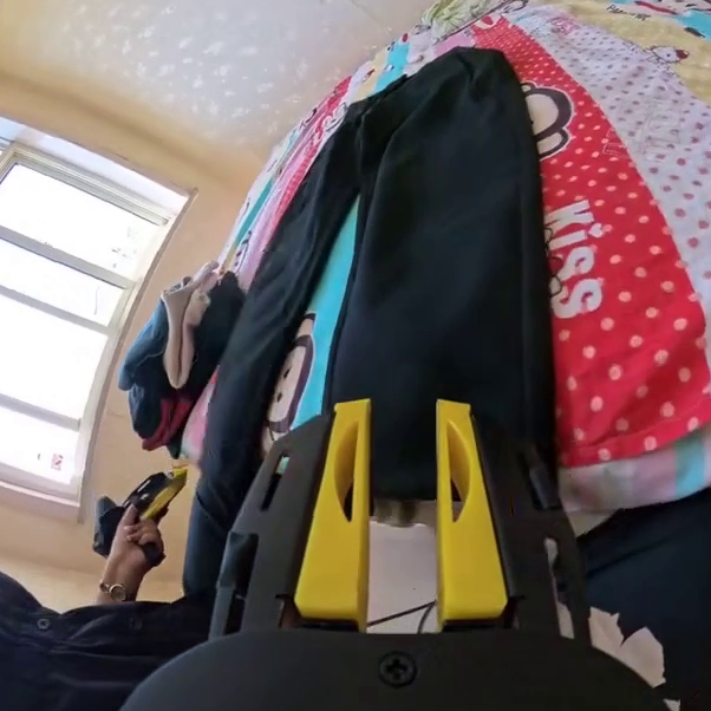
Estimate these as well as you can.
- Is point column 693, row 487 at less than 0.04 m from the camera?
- No.
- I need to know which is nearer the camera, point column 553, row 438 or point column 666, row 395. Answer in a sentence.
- That would be point column 666, row 395.
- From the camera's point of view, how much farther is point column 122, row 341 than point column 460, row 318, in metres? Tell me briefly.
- Close to 1.116 m.
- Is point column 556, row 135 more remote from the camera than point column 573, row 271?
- Yes.
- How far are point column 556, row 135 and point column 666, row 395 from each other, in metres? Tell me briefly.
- About 0.257 m, straight-line.
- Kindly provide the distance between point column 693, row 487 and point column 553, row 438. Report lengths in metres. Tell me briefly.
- Just about 0.083 m.
